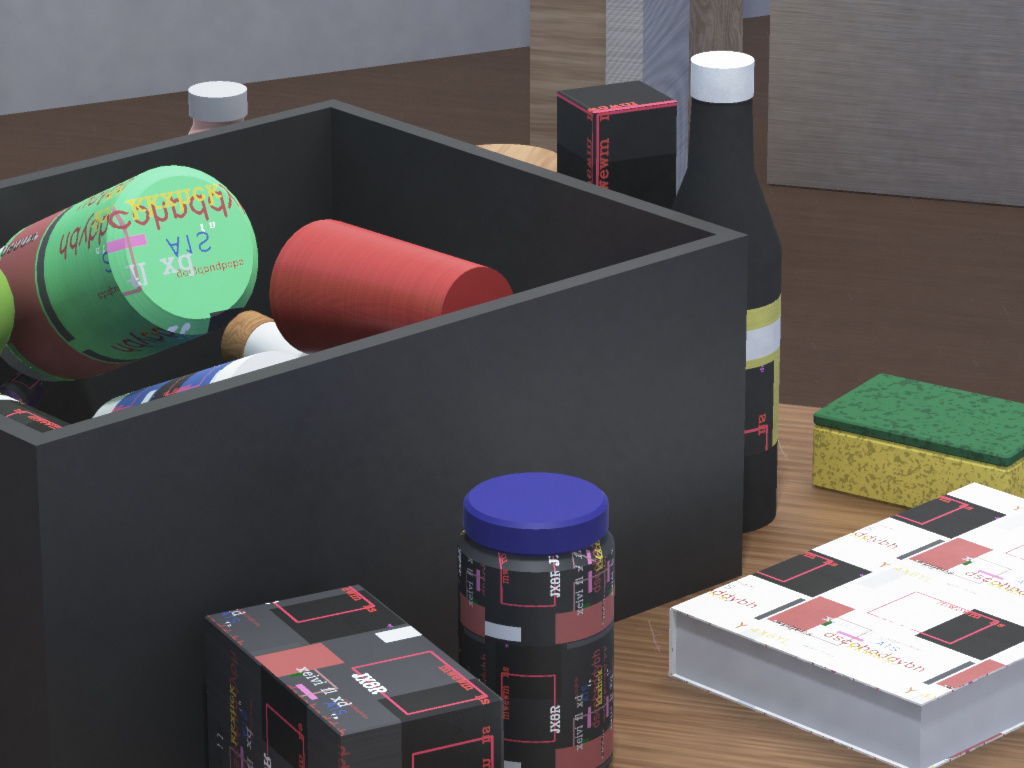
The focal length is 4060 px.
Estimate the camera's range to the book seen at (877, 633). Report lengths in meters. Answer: 1.78 m.
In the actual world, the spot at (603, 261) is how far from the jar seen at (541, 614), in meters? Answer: 0.30 m.
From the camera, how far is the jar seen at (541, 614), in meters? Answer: 1.67 m.
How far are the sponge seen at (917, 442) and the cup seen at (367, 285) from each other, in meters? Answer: 0.30 m.
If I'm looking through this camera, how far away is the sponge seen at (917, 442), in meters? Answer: 1.99 m.
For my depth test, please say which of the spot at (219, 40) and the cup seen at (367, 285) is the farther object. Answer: The spot at (219, 40).
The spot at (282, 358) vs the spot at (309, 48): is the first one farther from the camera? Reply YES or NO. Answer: NO.
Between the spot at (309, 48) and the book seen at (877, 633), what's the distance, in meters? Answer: 4.18 m.
